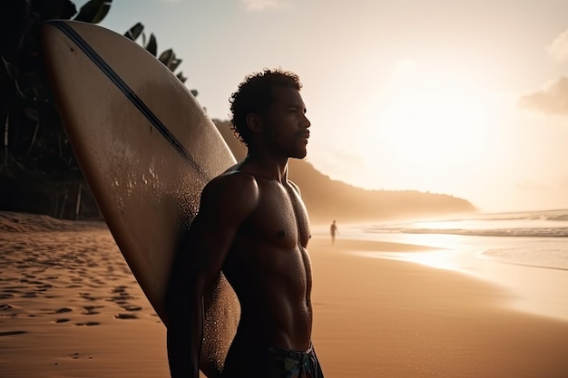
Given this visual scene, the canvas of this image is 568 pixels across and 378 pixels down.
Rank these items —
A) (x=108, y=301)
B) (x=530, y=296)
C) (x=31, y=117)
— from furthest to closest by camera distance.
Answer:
(x=31, y=117)
(x=530, y=296)
(x=108, y=301)

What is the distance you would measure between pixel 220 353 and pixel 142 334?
8.92ft

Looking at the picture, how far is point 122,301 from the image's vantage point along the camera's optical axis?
540 centimetres

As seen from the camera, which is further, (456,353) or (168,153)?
(456,353)

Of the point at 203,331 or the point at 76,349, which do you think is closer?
the point at 203,331

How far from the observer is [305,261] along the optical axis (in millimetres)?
1573

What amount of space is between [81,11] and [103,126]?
12.4 meters

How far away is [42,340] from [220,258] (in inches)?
118

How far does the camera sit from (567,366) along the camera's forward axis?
391 centimetres

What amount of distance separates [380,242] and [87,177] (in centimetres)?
2410

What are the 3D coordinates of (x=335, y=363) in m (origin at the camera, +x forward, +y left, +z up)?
(3.67, -0.39, -1.33)

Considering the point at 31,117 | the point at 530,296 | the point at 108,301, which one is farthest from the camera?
the point at 31,117

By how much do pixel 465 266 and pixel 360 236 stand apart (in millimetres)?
20773

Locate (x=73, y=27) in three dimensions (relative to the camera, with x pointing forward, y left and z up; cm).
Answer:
(140, 61, 47)

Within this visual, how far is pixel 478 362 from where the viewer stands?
3.90 m

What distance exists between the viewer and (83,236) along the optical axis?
1664 centimetres

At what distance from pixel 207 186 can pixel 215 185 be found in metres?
0.04

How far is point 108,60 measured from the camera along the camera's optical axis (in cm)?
145

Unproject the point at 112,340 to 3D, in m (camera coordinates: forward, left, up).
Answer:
(3.83, 1.36, -1.21)

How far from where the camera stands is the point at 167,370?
10.8 ft

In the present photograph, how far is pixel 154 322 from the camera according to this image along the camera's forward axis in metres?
4.52

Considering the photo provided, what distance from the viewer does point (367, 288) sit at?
812 centimetres
